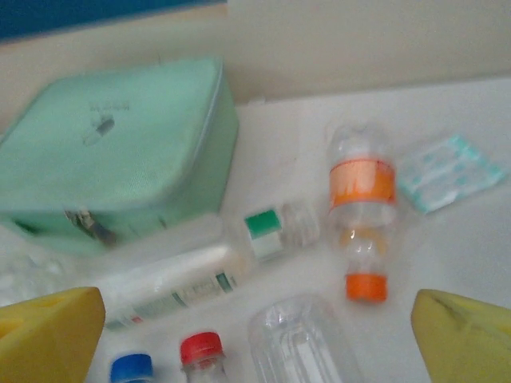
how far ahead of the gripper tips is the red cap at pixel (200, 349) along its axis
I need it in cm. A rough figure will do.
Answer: ~8 cm
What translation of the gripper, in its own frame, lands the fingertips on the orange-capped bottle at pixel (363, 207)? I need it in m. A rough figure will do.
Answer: 0.09 m right, 0.05 m down, 0.15 m forward
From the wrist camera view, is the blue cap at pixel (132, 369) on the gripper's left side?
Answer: yes
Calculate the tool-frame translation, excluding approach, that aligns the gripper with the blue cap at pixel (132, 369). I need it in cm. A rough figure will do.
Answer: 9 cm left, 15 cm down
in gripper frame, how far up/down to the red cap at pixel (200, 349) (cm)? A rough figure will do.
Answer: 13 cm down
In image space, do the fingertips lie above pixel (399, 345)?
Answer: yes
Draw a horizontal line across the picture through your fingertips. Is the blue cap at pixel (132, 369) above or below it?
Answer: below
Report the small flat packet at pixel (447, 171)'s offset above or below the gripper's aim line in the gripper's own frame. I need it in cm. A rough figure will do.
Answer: 5 cm down
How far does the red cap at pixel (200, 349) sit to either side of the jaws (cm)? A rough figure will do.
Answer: 4 cm left
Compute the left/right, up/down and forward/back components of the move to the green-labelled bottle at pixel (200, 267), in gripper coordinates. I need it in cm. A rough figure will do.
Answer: 5 cm left, 10 cm down, 13 cm forward
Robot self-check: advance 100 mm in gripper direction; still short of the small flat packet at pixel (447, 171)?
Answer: yes
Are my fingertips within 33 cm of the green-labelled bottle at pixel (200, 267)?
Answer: yes
